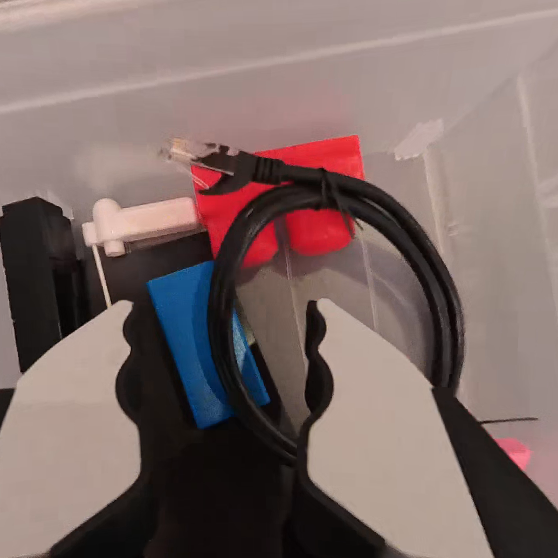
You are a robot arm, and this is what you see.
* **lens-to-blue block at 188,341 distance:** 16 cm.
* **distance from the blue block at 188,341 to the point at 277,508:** 8 cm.
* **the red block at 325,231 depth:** 17 cm.
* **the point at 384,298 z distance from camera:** 20 cm.
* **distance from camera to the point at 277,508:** 17 cm.
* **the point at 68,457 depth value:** 7 cm.
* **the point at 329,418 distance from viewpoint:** 8 cm.
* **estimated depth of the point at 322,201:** 16 cm.
